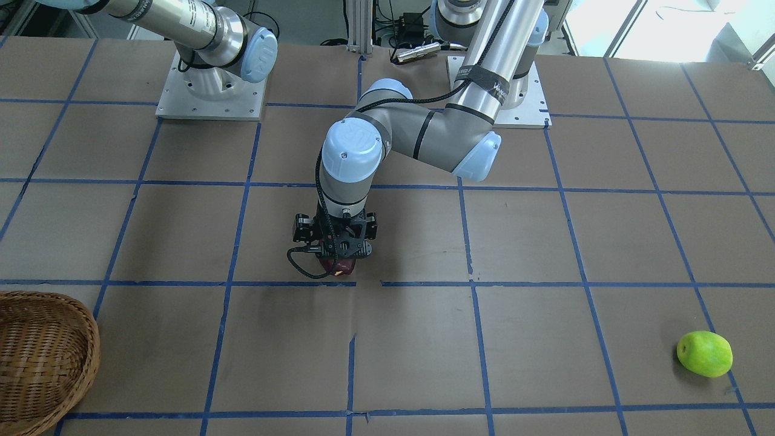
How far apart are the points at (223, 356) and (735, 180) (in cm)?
123.5
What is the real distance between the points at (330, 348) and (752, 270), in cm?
90.7
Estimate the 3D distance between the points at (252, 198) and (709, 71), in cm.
132.7
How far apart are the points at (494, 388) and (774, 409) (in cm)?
51.3
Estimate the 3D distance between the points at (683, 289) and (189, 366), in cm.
98.7
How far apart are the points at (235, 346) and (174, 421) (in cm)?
15.0
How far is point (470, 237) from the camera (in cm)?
91.6
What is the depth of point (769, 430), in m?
0.75
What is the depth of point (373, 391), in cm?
75.0
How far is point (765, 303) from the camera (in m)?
0.87
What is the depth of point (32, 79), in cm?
109.0
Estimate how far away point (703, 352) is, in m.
0.75
